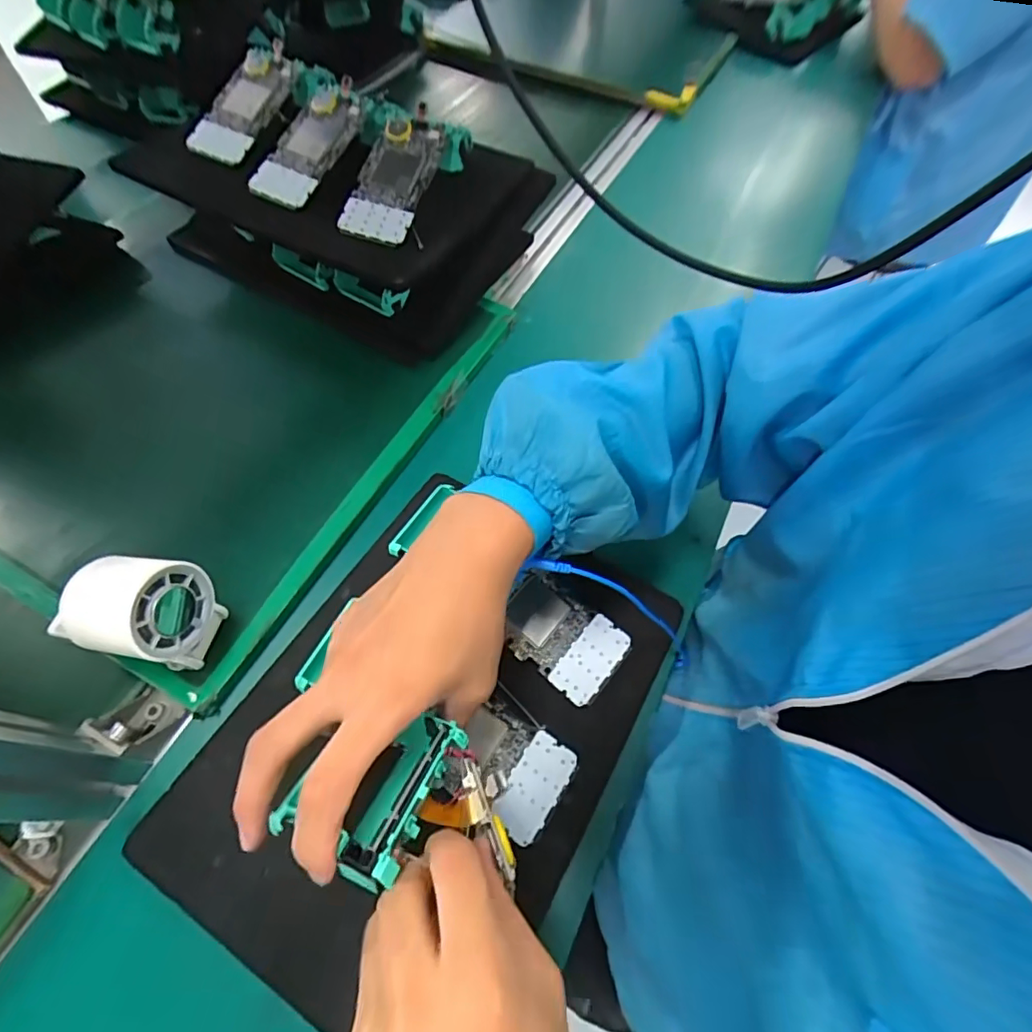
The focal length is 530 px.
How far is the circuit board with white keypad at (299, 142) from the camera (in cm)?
50.3
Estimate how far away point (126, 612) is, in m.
0.318
